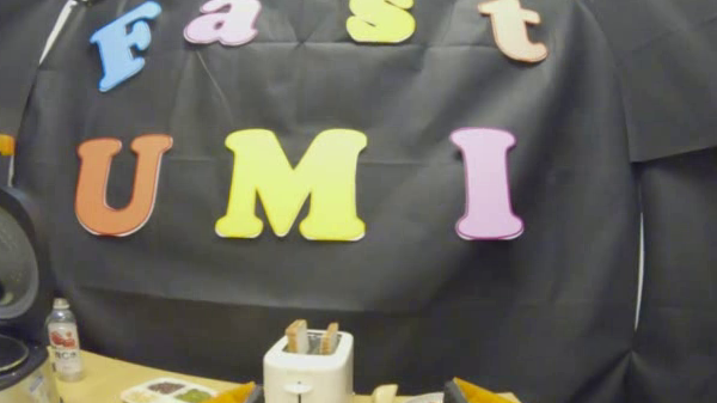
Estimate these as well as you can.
camera proximity the point at x=520, y=318 vs the point at x=132, y=71:
point at x=520, y=318
estimated depth of the point at x=483, y=36 (cm):
99.4
distance camera to the point at x=489, y=116 (cm):
92.6
distance camera to the point at x=47, y=358 (cm):
35.4
the point at x=44, y=158 distance from viewpoint (cm):
82.7
point-to-point distance the point at x=132, y=71–the point at x=516, y=373 (cm):
140.1
